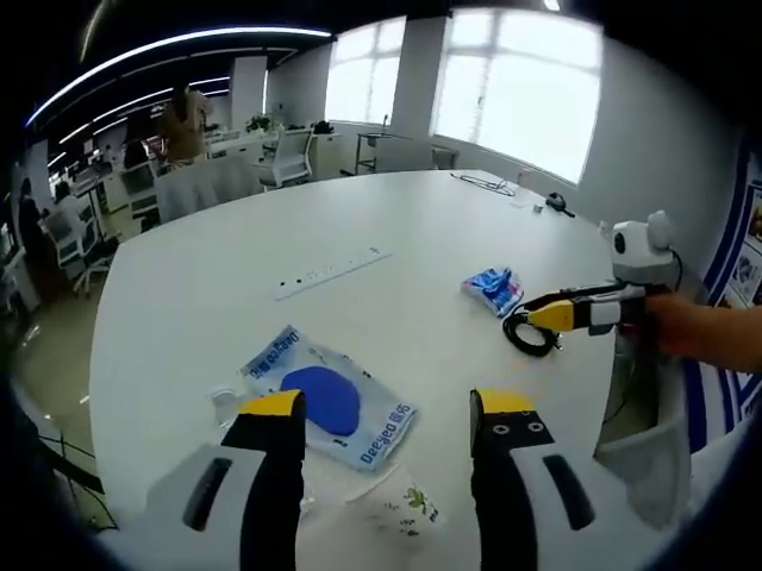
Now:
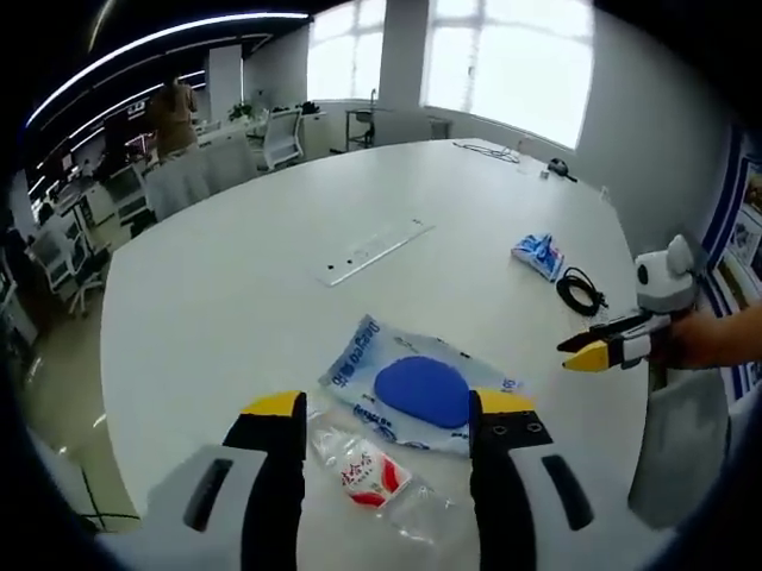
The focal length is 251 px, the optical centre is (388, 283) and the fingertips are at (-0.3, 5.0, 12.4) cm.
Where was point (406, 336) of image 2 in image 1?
[320, 349]
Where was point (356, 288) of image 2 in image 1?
[298, 305]
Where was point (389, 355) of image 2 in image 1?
[300, 362]
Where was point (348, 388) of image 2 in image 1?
[261, 381]
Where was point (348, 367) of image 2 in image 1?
[264, 365]
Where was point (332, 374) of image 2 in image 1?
[250, 367]
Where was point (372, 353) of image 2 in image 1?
[287, 358]
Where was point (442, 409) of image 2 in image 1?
[331, 416]
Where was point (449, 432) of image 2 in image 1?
[332, 437]
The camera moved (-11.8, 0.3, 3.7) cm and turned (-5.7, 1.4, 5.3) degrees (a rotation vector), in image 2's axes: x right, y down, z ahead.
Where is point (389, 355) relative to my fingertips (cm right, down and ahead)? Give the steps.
Match in image 1: (300, 362)
Lens distortion: too large to triangulate
Estimated depth ~ 28.5 cm
Right of the camera ~ 0.2 cm
Down from the camera ~ 8.4 cm
From the fingertips = (right, down, depth) - fingertips = (0.2, 8.4, 28.5) - (-0.3, 5.0, 12.4) = (0.5, 3.4, 16.1) cm
Between the fingers? no
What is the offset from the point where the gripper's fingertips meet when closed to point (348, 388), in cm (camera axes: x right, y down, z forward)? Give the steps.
Match in image 1: (261, 381)
Lens distortion: too large to triangulate
Estimated depth ~ 25.0 cm
Right of the camera ~ -4.3 cm
Down from the camera ~ 11.3 cm
From the fingertips = (right, down, depth) - fingertips = (-4.3, 11.3, 25.0) - (-0.3, 5.0, 12.4) = (-4.0, 6.3, 12.6) cm
Between the fingers? no
